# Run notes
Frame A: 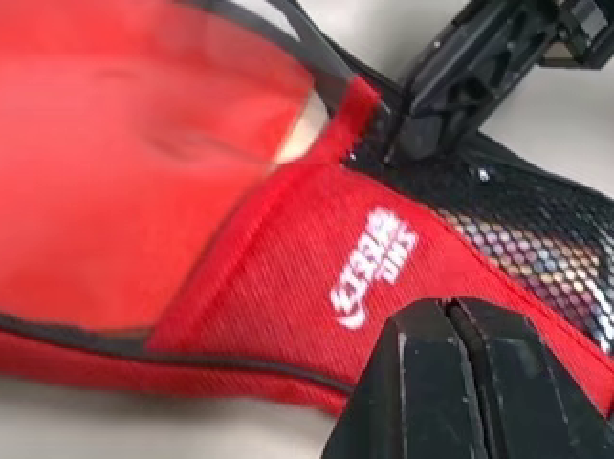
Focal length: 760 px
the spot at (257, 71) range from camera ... 248 millimeters
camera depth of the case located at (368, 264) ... 202 millimeters
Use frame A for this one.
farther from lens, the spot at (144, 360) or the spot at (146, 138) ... The spot at (146, 138)
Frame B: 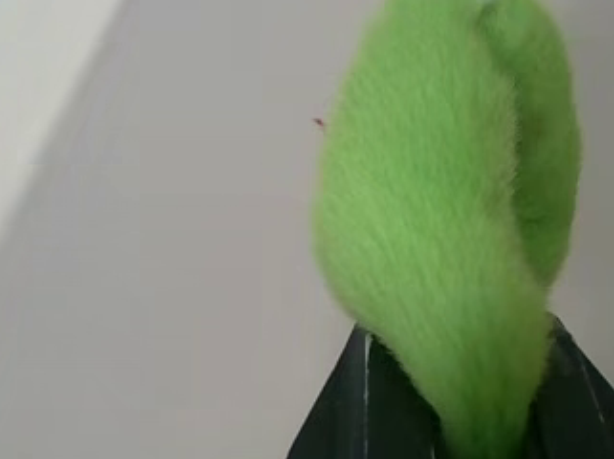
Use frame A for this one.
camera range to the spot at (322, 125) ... 241 millimeters
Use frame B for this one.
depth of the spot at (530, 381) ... 66 millimeters
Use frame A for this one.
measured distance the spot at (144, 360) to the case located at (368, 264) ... 62 millimeters
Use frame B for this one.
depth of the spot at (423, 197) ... 70 millimeters
